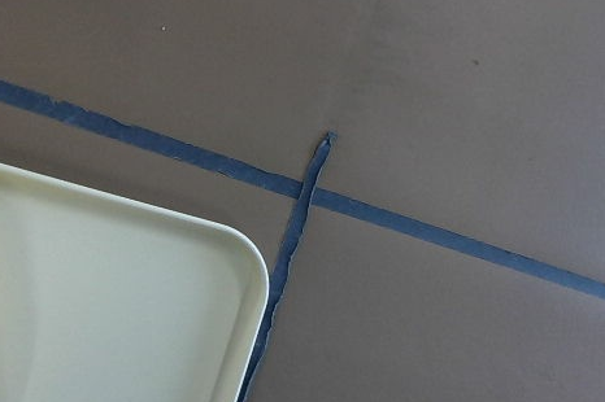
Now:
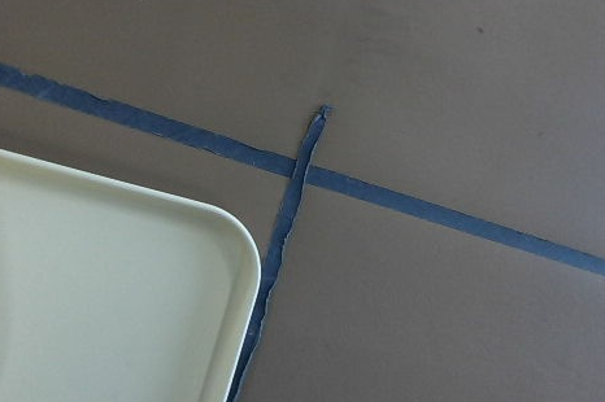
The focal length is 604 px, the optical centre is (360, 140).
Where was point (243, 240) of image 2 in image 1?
[253, 258]
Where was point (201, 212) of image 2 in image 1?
[215, 231]
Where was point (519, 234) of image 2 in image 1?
[508, 253]
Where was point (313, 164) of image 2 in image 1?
[318, 186]
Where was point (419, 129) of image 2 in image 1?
[417, 154]
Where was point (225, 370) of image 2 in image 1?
[233, 378]
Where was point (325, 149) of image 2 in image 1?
[329, 173]
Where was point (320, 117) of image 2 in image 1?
[325, 142]
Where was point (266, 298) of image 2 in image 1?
[273, 312]
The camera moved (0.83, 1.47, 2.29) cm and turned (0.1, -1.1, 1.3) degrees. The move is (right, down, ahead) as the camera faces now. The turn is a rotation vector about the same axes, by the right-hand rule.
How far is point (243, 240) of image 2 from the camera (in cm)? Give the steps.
In image 1: (253, 258)
Lens distortion: small
With the camera's turn undone = (253, 258) rotated by (-0.1, 1.1, -1.3) degrees = (268, 261)
Shift in x = 268 - 243 = 25 px
Pixels from centre = 268 - 360 = -92 px
Depth = (focal length · move right - pixels from centre · move ahead) / shift = (604 · 0.83 - (-92) · 2.29) / 25 = (501.32 - (-210.68)) / 25 = 712 / 25 = 28.5 cm
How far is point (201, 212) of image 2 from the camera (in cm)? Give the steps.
In image 1: (215, 231)
Lens distortion: small
With the camera's turn undone = (215, 231) rotated by (-0.1, 1.1, -1.3) degrees = (229, 235)
Shift in x = 229 - 201 = 28 px
Pixels from centre = 229 - 360 = -131 px
Depth = (focal length · move right - pixels from centre · move ahead) / shift = (604 · 0.83 - (-131) · 2.29) / 28 = (501.32 - (-299.99)) / 28 = 801.31 / 28 = 28.6 cm
